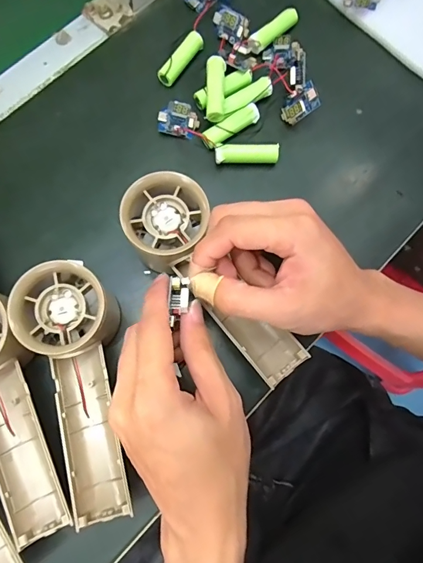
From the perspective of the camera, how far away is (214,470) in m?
0.194

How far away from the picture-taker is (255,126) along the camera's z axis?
32.4 cm

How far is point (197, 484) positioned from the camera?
0.193 m

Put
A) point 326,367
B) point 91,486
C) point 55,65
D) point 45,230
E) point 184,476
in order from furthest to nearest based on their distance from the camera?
point 326,367 > point 55,65 > point 45,230 > point 91,486 > point 184,476

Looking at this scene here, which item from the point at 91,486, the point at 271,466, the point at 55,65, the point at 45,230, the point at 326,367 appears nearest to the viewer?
the point at 91,486

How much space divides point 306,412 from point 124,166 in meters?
0.323

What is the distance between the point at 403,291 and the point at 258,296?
11.6 cm

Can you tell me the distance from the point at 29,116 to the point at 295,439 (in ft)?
1.355

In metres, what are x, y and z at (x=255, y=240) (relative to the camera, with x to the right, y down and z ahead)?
(0.024, -0.023, 0.215)

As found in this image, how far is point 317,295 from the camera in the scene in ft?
0.731

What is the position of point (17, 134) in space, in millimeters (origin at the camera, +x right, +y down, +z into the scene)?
(-161, -122, 322)

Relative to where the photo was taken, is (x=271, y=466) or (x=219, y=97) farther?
(x=271, y=466)

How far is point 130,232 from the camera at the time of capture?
248 millimetres

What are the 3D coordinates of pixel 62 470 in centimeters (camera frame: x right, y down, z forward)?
(-8.9, 11.3, 23.3)

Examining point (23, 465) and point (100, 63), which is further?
point (100, 63)

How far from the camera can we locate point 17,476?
240 mm

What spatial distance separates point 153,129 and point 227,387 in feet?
0.734

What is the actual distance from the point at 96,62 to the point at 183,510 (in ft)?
1.139

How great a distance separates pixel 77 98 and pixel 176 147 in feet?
0.315

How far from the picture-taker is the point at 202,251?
223 mm

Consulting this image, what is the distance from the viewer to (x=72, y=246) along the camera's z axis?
301 mm

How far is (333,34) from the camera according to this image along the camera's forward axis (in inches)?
13.75

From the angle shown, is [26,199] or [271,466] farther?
[271,466]
